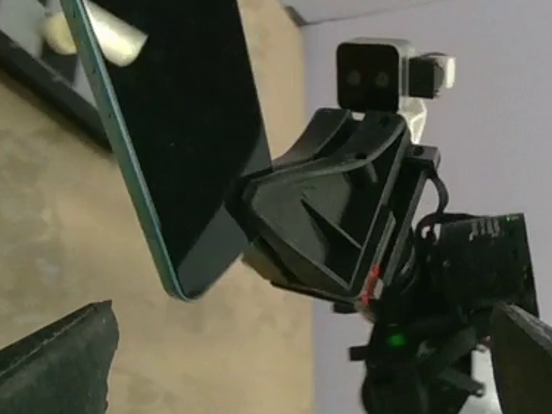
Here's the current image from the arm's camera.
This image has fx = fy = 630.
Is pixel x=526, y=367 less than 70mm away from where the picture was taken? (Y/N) N
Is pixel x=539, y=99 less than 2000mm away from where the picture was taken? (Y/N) Y
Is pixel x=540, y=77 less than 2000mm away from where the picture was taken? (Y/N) Y
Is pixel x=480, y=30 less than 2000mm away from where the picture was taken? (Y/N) Y
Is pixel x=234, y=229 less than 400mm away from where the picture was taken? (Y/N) Y
